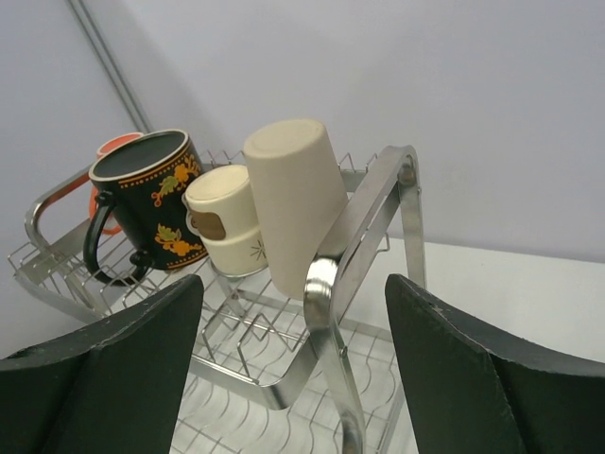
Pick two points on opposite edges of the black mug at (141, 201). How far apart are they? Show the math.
Real span ≈ 14.1 cm
Edges: (138, 138), (146, 272)
Span in the image = √((146 − 138)² + (272 − 138)²) = 134 px
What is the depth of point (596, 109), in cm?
52.6
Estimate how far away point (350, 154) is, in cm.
76.0
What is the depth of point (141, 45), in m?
0.820
